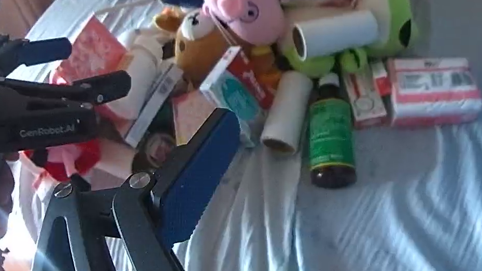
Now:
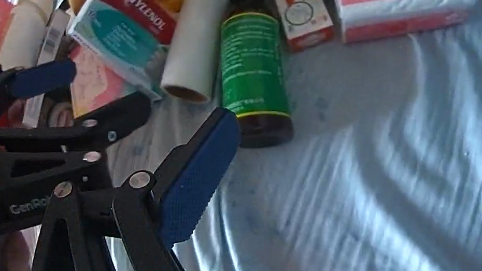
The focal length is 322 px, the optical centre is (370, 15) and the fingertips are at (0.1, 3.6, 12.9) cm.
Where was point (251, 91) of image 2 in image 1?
[333, 150]
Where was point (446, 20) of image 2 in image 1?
[461, 119]
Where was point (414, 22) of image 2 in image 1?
[440, 118]
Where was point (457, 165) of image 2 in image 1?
[458, 213]
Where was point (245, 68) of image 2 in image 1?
[331, 135]
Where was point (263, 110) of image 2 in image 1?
[339, 163]
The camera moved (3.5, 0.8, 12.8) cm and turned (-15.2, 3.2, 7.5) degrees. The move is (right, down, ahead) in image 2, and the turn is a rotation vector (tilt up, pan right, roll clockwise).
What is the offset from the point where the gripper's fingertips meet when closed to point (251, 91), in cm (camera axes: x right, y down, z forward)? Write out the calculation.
Same point in image 1: (333, 150)
Lens distortion: too large to triangulate
Estimated depth ≈ 20.4 cm
Right of the camera ≈ -8.2 cm
Down from the camera ≈ 5.2 cm
From the fingertips = (right, down, depth) - fingertips = (-8.2, 5.2, 20.4) - (0.1, 3.6, 12.9) = (-8.3, 1.6, 7.5) cm
If I closed now, would that point be between the fingertips? no
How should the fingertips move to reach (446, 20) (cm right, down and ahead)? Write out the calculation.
Same point in image 1: (461, 119)
Lens distortion: small
Corrected for the turn = (461, 119) rotated by (15.2, -3.2, -7.5) degrees = (445, 19)
Parallax in x = 445 - 446 = -1 px, too small to triangulate
Estimated depth ≈ 25.7 cm
Right of the camera ≈ 6.2 cm
Down from the camera ≈ 0.5 cm
From the fingertips = (right, down, depth) - fingertips = (6.2, 0.5, 25.7) - (0.1, 3.6, 12.9) = (6.1, -3.1, 12.8) cm
If I closed now, would that point be between the fingertips? no
